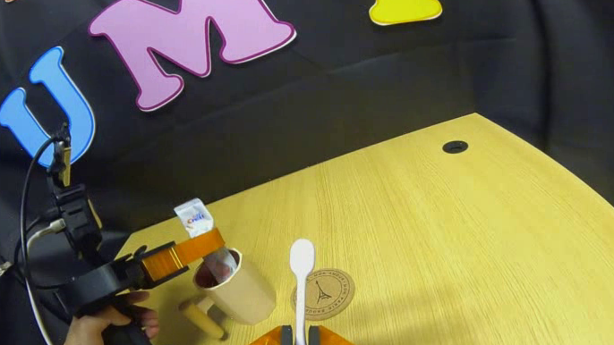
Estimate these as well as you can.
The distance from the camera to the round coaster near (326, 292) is 33.6 centimeters.
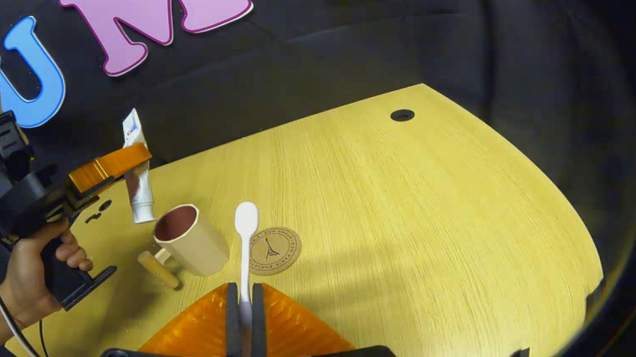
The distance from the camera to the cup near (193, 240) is 30.0 centimeters.
